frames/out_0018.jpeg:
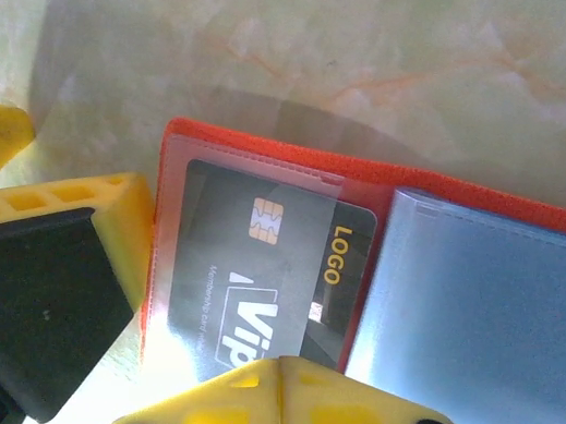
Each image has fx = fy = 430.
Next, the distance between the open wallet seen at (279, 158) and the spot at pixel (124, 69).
Approx. 9.0 centimetres
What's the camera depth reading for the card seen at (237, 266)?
Approx. 10.6 centimetres
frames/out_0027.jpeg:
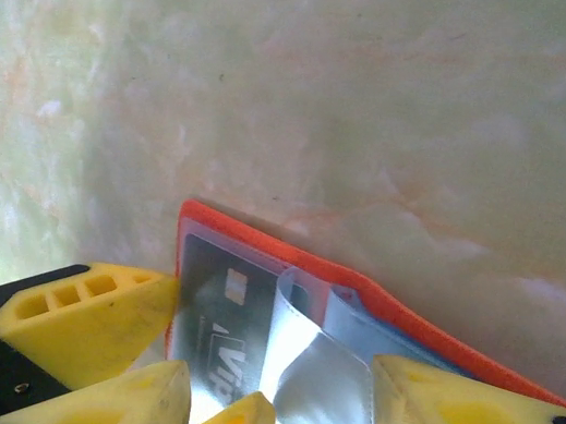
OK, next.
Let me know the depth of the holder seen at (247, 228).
Approx. 14.2 centimetres
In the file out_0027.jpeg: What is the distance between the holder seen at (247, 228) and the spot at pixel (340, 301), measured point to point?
Approx. 4.1 centimetres
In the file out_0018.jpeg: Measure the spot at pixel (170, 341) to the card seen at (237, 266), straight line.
Approx. 3.5 centimetres
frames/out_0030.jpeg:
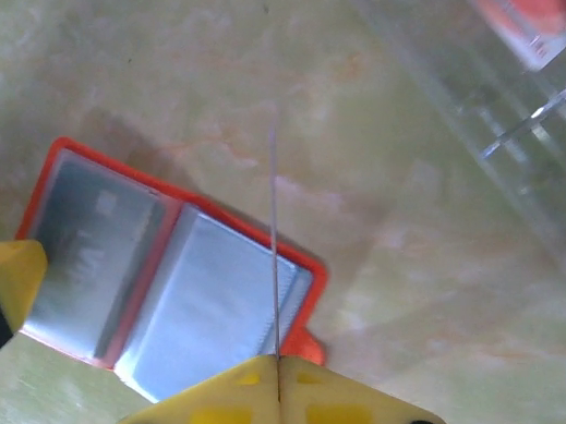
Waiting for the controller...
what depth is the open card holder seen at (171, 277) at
Approx. 20.0 centimetres
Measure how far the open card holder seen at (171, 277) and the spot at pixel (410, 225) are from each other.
Approx. 11.1 centimetres
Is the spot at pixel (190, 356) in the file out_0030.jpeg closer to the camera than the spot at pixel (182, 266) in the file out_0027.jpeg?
No
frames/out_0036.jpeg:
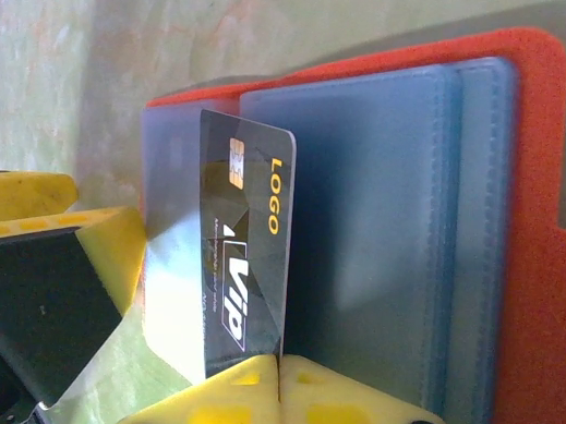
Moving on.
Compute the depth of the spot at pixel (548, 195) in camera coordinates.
Approx. 6.9 centimetres
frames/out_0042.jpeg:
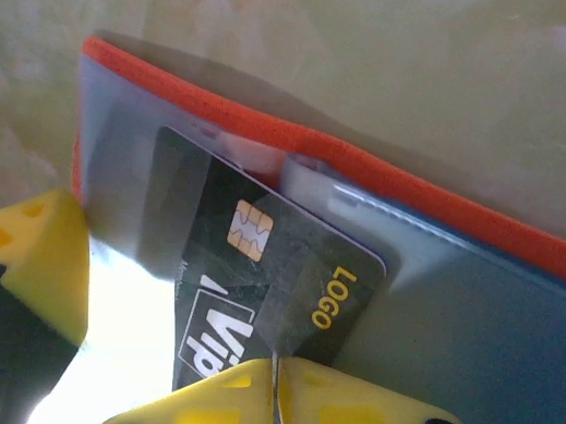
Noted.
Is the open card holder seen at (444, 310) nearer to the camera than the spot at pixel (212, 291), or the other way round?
The open card holder seen at (444, 310)
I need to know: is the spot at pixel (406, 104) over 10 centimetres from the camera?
No
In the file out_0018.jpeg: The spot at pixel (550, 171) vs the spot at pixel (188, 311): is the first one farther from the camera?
No
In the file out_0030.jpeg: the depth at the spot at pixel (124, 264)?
Approx. 20.2 centimetres
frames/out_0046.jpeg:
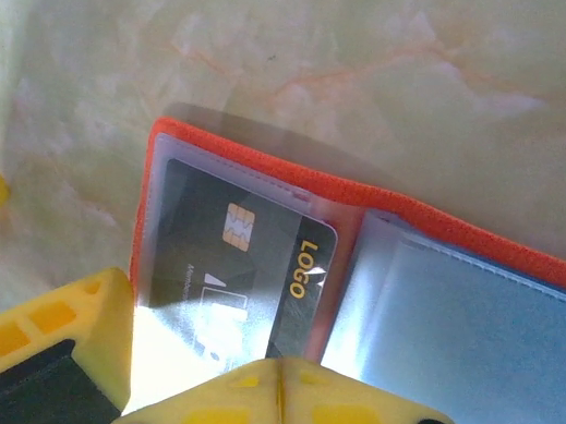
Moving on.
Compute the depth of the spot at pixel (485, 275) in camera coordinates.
Approx. 9.0 centimetres
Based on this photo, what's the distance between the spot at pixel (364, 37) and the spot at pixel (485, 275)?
Approx. 5.8 centimetres
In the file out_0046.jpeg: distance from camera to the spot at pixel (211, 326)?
Approx. 13.2 centimetres
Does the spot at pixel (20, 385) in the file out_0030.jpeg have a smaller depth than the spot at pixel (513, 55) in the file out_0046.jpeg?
No
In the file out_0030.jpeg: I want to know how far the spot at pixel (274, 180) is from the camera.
Approx. 19.4 centimetres
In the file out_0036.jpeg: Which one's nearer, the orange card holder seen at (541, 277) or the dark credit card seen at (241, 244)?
The orange card holder
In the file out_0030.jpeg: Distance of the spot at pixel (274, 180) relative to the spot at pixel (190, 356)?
Approx. 9.2 centimetres
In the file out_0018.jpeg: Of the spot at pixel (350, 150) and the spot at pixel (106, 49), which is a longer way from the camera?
The spot at pixel (106, 49)
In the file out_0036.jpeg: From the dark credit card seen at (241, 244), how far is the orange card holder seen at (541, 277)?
Approx. 6.5 centimetres
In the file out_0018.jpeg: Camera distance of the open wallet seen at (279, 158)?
Approx. 9.8 centimetres
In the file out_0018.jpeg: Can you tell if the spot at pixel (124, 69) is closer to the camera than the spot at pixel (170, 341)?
No
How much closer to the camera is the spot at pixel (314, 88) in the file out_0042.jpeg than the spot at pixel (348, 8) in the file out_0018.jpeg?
3.0 centimetres
